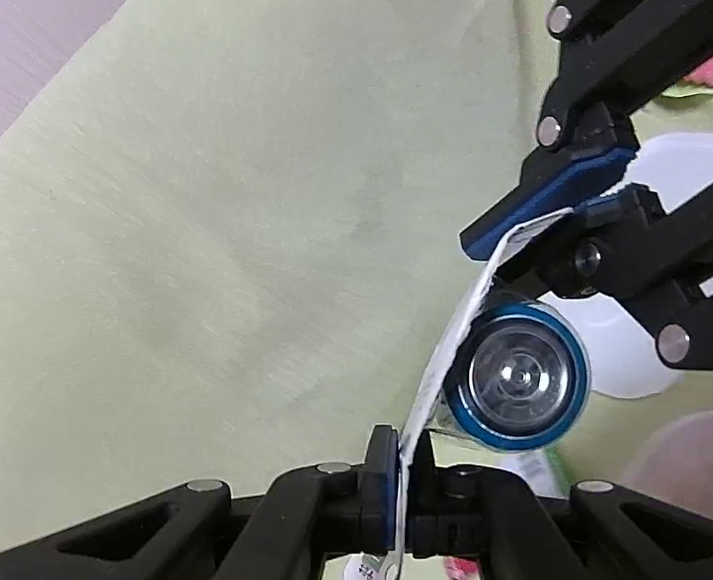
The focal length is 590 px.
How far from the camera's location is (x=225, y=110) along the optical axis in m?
0.31

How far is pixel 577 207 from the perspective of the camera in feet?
0.41

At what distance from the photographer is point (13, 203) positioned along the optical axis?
11.65 inches

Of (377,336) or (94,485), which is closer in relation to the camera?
(94,485)

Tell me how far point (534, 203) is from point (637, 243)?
0.083 feet

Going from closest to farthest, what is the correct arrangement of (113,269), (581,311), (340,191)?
1. (113,269)
2. (340,191)
3. (581,311)

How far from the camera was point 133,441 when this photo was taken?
0.31 metres

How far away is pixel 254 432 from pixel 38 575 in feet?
0.91

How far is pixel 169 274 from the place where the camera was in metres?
0.31

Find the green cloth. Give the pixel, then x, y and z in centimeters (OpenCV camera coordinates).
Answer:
[167,261], at (-10.2, -1.5, 30.7)

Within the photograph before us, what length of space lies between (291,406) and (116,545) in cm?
26.6

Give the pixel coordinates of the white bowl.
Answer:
(691, 158)

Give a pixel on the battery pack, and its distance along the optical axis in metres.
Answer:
(517, 373), 0.127 metres

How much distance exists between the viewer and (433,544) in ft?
0.32

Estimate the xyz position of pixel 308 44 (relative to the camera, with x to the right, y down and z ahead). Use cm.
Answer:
(-2.9, -14.1, 31.6)

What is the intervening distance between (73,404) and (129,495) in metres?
0.06

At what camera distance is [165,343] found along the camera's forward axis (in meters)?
0.31

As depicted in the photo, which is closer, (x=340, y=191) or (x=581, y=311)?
(x=340, y=191)

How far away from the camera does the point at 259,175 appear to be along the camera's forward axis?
318 millimetres

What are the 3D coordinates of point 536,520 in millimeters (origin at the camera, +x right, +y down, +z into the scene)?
(26, 35, 80)
